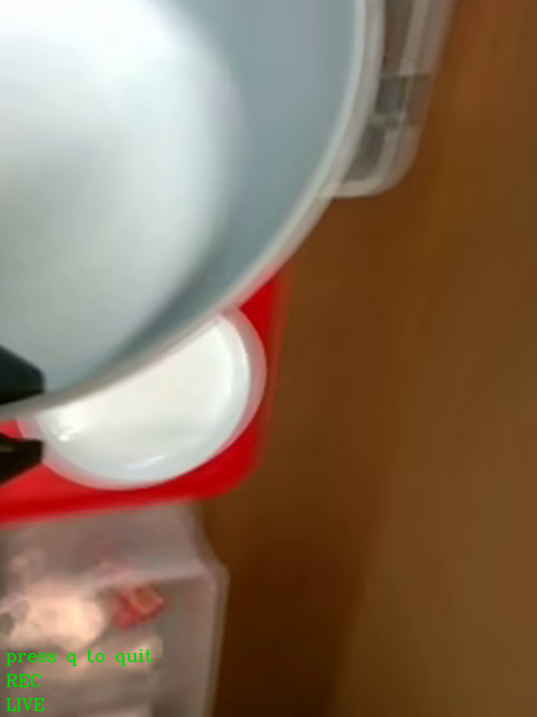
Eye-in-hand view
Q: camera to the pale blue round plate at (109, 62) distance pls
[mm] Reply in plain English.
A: The pale blue round plate at (109, 62) sits about 163 millimetres away.
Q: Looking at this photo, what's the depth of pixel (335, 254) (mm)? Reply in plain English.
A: It's roughly 564 millimetres from the lens.
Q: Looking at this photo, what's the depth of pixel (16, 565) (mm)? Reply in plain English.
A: It's roughly 541 millimetres from the lens.
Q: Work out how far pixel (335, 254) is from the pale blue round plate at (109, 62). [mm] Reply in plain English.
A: I get 411 millimetres.
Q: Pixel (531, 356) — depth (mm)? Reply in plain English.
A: Somewhere near 517 millimetres.
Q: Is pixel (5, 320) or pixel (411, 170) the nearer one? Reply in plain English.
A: It's pixel (5, 320).
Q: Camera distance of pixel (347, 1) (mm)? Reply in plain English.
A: Estimated at 144 millimetres.
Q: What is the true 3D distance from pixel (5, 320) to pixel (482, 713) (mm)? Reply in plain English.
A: Close to 625 millimetres.
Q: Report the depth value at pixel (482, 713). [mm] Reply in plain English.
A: That's 607 millimetres.
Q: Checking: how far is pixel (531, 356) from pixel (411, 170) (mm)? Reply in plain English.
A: It comes to 170 millimetres.
